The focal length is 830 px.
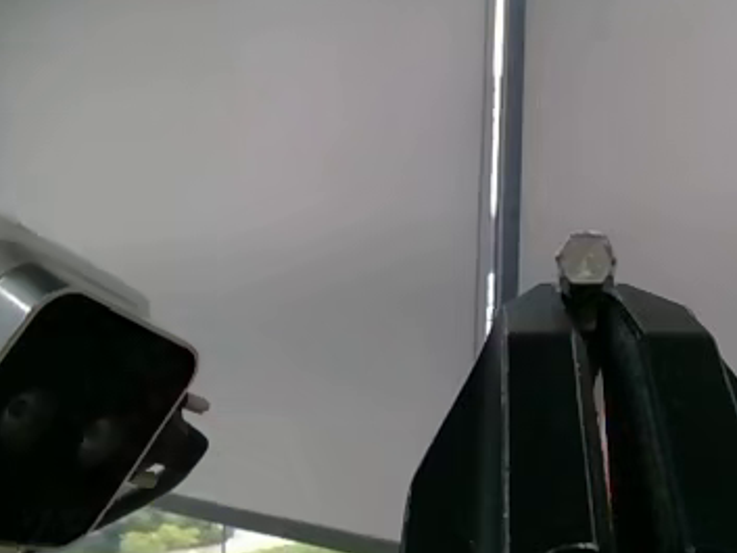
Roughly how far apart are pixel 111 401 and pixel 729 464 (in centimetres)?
10.5

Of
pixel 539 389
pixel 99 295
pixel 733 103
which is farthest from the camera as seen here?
pixel 733 103

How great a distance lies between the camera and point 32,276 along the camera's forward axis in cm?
12.9

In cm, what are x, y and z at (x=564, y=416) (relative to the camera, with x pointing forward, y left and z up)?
(6.7, -1.6, -1.2)

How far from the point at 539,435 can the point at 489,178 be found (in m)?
0.798

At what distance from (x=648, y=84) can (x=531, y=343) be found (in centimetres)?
73.7

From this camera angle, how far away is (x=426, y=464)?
0.068 m

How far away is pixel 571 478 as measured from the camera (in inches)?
2.45

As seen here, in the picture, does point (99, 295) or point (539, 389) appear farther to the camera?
point (99, 295)

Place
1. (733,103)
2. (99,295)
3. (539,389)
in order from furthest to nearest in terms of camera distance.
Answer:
(733,103) > (99,295) > (539,389)

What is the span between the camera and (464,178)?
0.870 m

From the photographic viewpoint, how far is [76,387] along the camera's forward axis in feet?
0.445

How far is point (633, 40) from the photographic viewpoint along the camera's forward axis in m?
0.757

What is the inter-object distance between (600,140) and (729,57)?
14.0 cm

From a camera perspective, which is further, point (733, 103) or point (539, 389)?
point (733, 103)

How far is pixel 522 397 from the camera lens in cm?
7.0

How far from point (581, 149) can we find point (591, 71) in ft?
0.249

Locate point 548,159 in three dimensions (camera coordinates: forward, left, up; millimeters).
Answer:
(808, -180, 117)

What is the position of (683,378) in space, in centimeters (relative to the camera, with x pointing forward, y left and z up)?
(7.0, -2.8, -0.9)

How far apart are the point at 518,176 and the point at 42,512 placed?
734mm

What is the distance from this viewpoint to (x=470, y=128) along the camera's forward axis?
2.843ft

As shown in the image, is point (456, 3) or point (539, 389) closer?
point (539, 389)

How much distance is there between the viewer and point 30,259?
0.431ft
